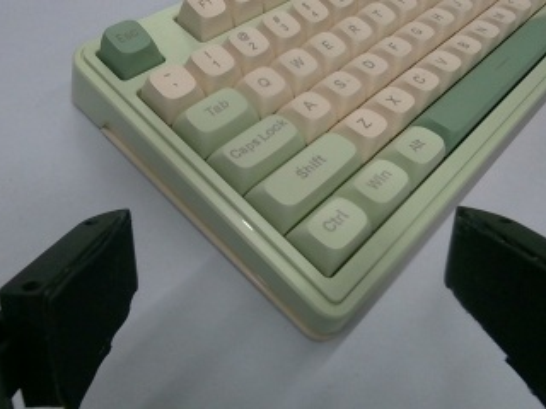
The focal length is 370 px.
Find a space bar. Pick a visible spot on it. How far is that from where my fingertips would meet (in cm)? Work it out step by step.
Where the fingertips would meet: pixel (284, 229), depth ≈ 11.4 cm
Space bar: pixel (459, 109), depth ≈ 14.4 cm
Ahead = object depth - fingertip depth = 14.4 - 11.4 = 3.0 cm
Right of the fingertips ≈ 7.1 cm
Down from the fingertips ≈ -4.5 cm
Distance = √(ahead² + right² + down²) = √(3.0² + 7.1² + (-4.5)²) = 8.9 cm
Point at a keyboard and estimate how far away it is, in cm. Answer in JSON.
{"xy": [311, 115], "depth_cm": 13.4}
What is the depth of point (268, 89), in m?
0.139
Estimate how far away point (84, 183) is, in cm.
14.7
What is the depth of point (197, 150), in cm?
12.7
